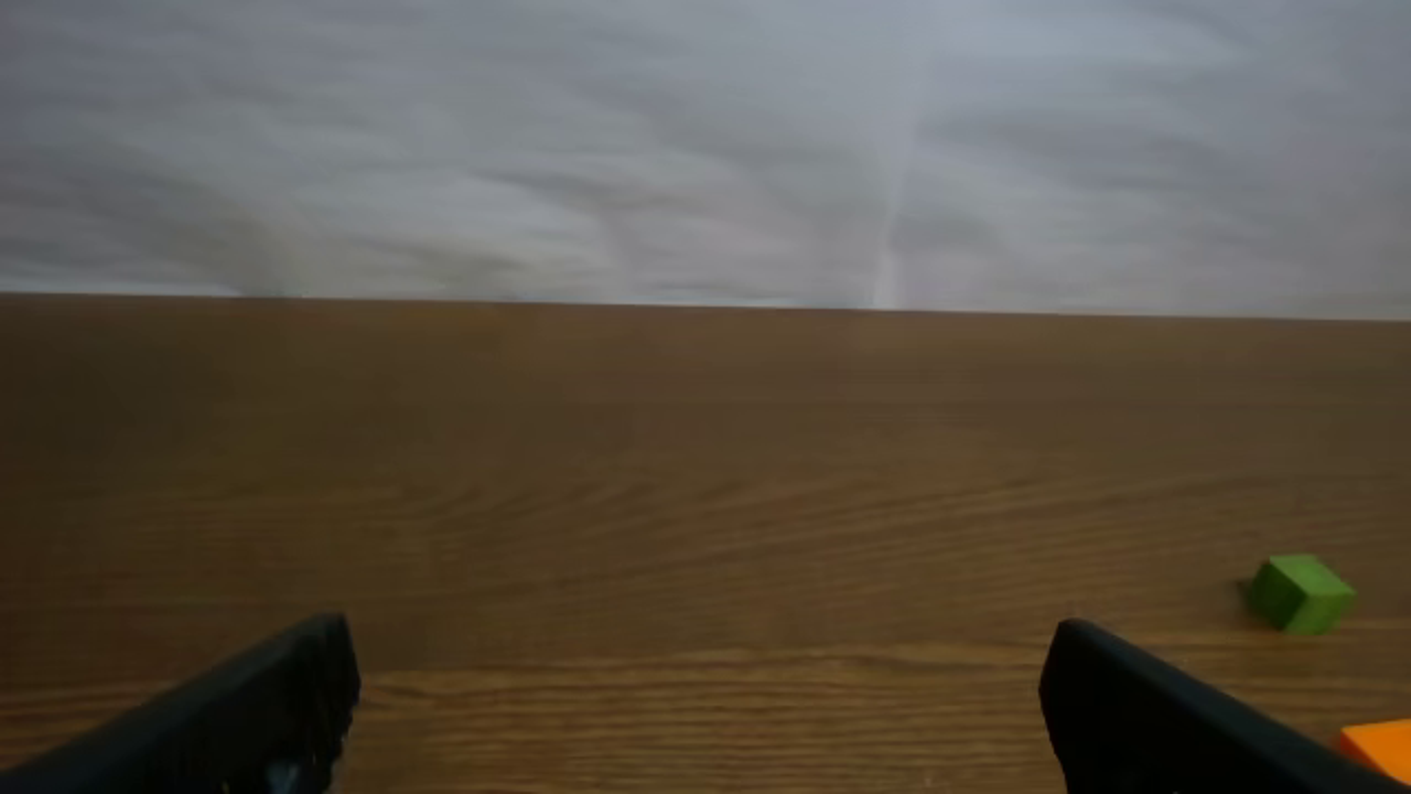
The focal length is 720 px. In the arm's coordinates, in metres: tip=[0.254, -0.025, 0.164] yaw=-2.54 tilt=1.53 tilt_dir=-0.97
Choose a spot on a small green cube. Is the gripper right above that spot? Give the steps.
Small green cube: pixel (1301, 596)
Going straight down, the gripper lands: below the picture
Error right in the picture: about 0.297 m
Error up in the picture: about 0.193 m
Picture right, in the arm's axes = (cos(yaw), sin(yaw)) = (cos(-2.54), sin(-2.54)) = (-0.824, -0.566)
Picture up, in the arm's axes = (-sin(yaw), cos(yaw)) = (0.566, -0.824)
Move = error right * picture right + error up * picture up = 0.297 * (-0.824, -0.566) + 0.193 * (0.566, -0.824) = (-0.135, -0.327) m
New position = tip + move = (0.254, -0.025) + (-0.135, -0.327) = (0.119, -0.352) m
Distance to move = sqrt((-0.135)^2 + (-0.327)^2) = 0.354 m
Lined up (within 0.02 m)? 0.354 >= 0.02, so no
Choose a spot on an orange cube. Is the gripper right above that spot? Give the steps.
Orange cube: pixel (1363, 742)
Going straight down, the gripper lands: below the picture
Error right in the picture: about 0.287 m
Error up in the picture: about 0.130 m
Picture right, in the arm's axes = (cos(yaw), sin(yaw)) = (cos(-2.54), sin(-2.54)) = (-0.824, -0.566)
Picture up, in the arm's axes = (-sin(yaw), cos(yaw)) = (0.566, -0.824)
Move = error right * picture right + error up * picture up = 0.287 * (-0.824, -0.566) + 0.130 * (0.566, -0.824) = (-0.163, -0.270) m
New position = tip + move = (0.254, -0.025) + (-0.163, -0.270) = (0.091, -0.295) m
Distance to move = sqrt((-0.163)^2 + (-0.270)^2) = 0.315 m
Lined up (within 0.02 m)? 0.315 >= 0.02, so no
